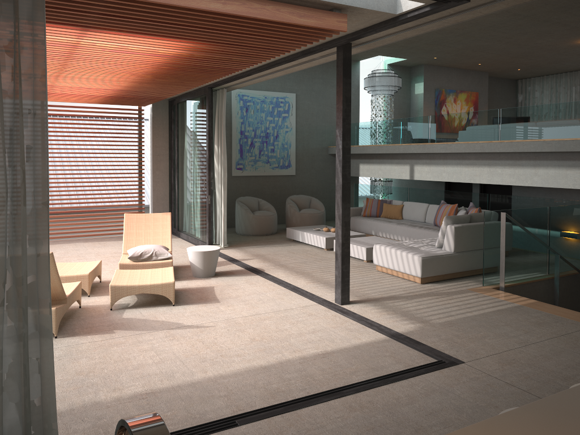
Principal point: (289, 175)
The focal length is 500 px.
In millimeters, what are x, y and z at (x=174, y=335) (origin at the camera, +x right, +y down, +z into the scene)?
(-1089, 1512, 4728)

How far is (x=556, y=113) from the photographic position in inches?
310

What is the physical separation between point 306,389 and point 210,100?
20.3ft

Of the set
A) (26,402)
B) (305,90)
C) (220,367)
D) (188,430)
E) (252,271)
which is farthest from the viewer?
(305,90)

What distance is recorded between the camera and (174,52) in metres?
5.29

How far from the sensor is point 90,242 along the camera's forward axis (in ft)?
32.6

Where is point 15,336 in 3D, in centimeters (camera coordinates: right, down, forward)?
(-133, 78, 243)

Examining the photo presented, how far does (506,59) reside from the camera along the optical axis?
43.8 feet

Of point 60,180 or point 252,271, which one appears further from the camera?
point 60,180

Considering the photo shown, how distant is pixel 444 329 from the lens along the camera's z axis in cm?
485

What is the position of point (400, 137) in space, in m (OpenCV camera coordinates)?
(2.44, -0.84, 11.03)

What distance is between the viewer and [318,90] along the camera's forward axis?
12.9m

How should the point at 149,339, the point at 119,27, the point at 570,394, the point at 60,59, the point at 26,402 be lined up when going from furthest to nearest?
the point at 60,59
the point at 149,339
the point at 119,27
the point at 26,402
the point at 570,394

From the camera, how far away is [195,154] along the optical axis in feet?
31.4

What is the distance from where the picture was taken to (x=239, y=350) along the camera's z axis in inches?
172

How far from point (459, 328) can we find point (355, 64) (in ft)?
31.9

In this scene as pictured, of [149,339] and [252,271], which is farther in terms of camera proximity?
[252,271]

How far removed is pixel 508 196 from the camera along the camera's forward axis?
9.34 metres

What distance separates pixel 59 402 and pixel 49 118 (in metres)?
7.76

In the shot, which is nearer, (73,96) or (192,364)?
(192,364)

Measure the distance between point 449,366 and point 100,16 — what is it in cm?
390

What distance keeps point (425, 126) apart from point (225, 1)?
7377 millimetres

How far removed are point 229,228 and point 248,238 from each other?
1506 millimetres
